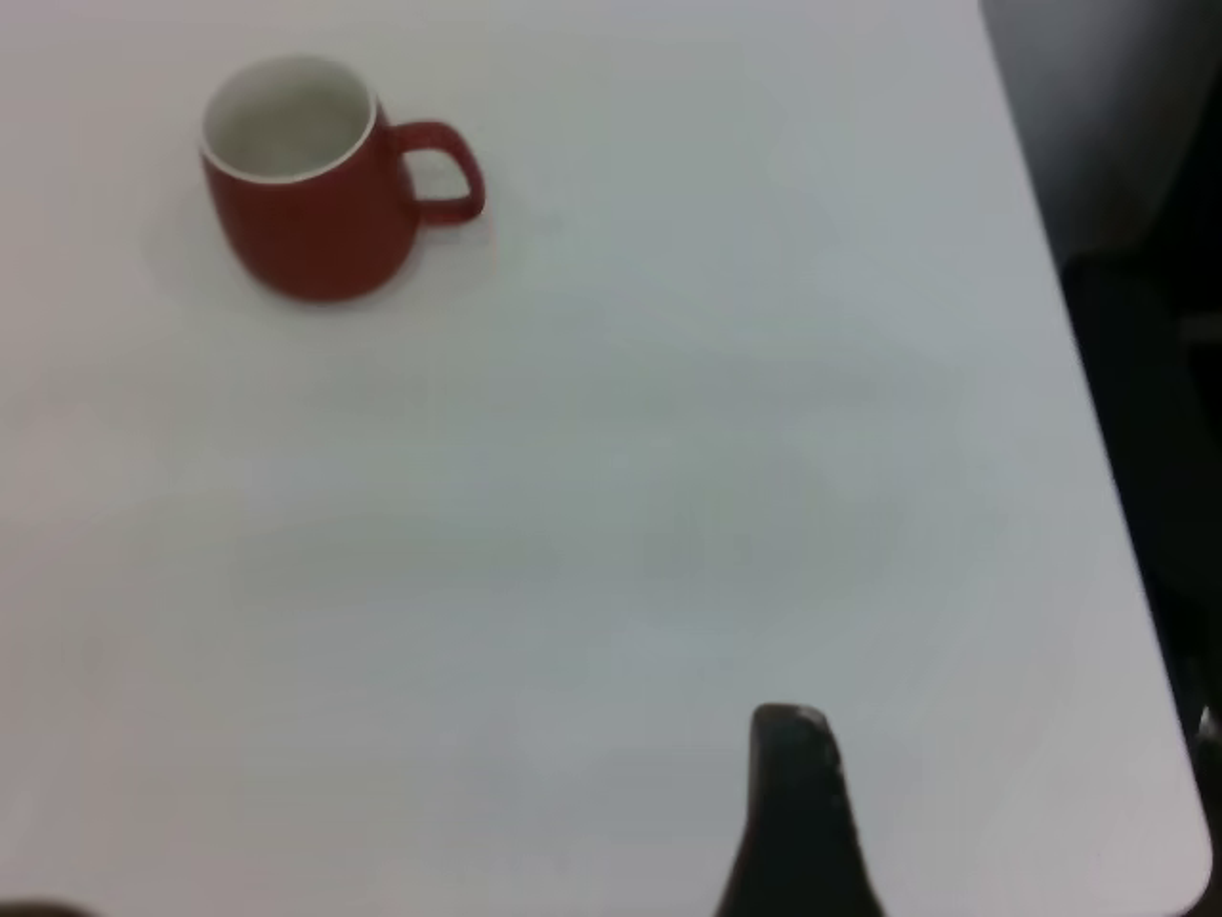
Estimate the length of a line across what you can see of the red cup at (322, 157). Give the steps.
Physical size ≈ 11.3 cm
Edge pixels: (256, 64), (398, 265)
Size in pixels = √((398 − 256)² + (265 − 64)²) = 246 px
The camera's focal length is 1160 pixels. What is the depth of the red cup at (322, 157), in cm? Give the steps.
Depth = focal length × physical size / size in pixels = 1160 × 11.3 / 246 = 53.3 cm
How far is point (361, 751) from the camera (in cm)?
47.1
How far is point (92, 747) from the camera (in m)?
0.473
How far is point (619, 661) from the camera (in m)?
0.487
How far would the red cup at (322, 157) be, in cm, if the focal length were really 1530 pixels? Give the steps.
Depth = focal length × physical size / size in pixels = 1530 × 11.3 / 246 = 70.3 cm
